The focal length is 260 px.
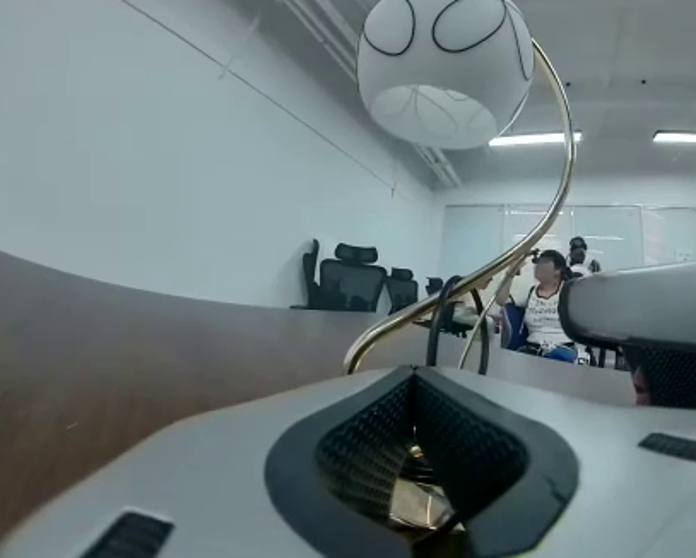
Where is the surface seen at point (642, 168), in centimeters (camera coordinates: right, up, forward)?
(414.0, 146.0, 193.2)

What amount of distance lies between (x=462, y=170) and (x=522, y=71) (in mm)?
4429

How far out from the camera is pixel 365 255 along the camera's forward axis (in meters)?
1.993

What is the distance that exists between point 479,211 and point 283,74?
329.4cm

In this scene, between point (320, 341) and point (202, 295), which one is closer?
point (320, 341)

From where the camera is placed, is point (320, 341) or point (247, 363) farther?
point (320, 341)

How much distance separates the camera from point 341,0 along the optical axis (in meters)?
1.658

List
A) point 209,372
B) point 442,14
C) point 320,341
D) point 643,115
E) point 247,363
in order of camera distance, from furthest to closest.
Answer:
point 643,115 > point 320,341 > point 247,363 > point 209,372 > point 442,14

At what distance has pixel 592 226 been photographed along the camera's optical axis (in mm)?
2500

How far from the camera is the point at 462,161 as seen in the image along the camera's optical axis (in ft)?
12.359

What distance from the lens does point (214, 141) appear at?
1553 mm

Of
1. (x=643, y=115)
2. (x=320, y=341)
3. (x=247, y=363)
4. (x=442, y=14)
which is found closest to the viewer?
(x=442, y=14)

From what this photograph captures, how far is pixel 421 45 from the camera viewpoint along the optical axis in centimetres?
9.3

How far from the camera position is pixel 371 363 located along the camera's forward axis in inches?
15.24

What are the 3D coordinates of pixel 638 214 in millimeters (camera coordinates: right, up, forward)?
(3927, 735, 2041)

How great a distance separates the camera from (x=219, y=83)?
4.758ft

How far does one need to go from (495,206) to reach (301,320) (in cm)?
386.1

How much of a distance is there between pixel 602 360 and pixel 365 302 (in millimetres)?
2689

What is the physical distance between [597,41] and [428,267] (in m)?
3.911

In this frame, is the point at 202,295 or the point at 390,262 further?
the point at 390,262

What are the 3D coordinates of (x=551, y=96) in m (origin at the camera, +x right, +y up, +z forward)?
(2.405, 2.227, 2.006)

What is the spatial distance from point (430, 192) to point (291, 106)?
2779mm

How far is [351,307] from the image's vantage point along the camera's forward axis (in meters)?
1.906
